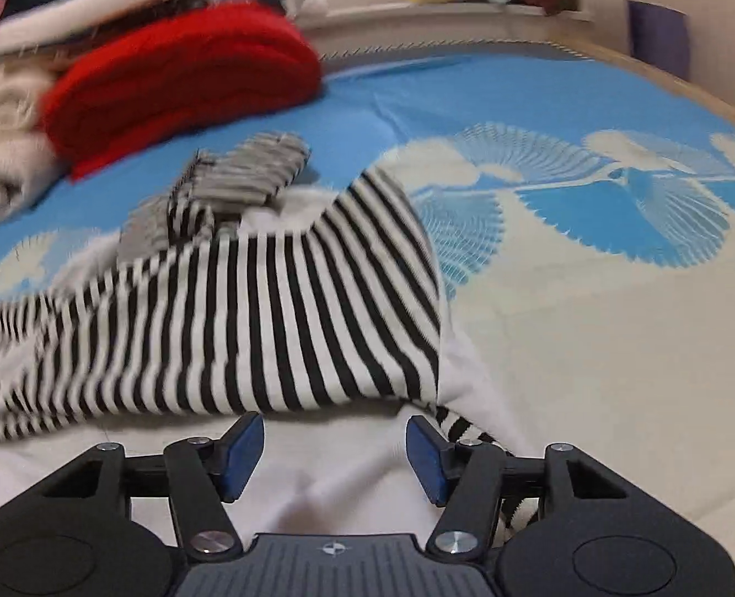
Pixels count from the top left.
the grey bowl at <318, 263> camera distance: Can't see any grey bowl
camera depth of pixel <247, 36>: 63.0cm
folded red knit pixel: <185, 84>
